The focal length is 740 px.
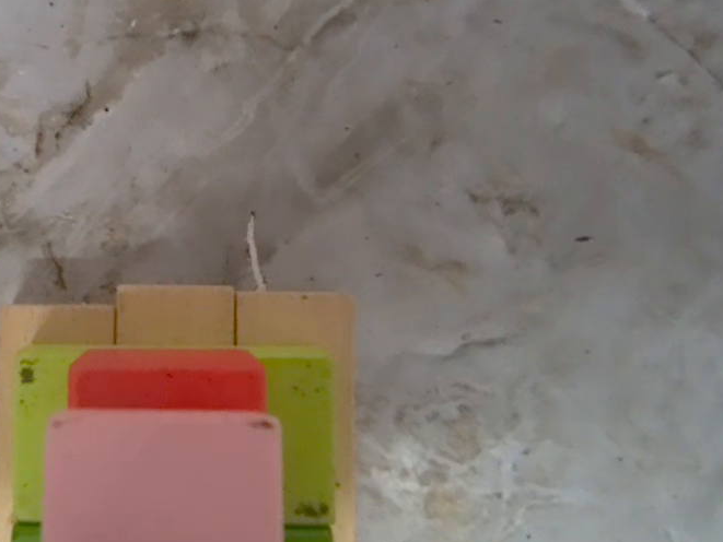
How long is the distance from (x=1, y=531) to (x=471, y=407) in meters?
0.105

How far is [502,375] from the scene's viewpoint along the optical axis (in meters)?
0.181

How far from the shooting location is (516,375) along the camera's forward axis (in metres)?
0.182

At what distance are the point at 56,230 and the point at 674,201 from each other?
0.459ft

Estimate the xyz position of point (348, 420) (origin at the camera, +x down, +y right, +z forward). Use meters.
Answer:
(0.028, -0.005, 0.155)

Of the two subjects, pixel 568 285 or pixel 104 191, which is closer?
pixel 104 191

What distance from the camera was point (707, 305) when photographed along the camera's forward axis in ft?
0.634

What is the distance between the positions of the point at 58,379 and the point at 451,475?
9.2 cm

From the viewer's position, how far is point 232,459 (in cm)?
8.9

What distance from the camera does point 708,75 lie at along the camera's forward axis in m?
0.194

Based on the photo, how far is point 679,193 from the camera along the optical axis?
19.2 centimetres

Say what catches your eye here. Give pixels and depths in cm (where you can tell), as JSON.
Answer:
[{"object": "red wooden block", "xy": [167, 380]}, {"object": "pale pink oblong wooden block", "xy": [156, 530], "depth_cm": 8.6}]

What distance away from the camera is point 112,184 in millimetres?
159

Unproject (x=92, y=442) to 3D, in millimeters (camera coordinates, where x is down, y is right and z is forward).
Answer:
(19, -33, 85)

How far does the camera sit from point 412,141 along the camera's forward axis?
17.6 centimetres

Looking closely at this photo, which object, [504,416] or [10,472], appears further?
[504,416]

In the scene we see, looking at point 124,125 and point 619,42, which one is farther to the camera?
point 619,42
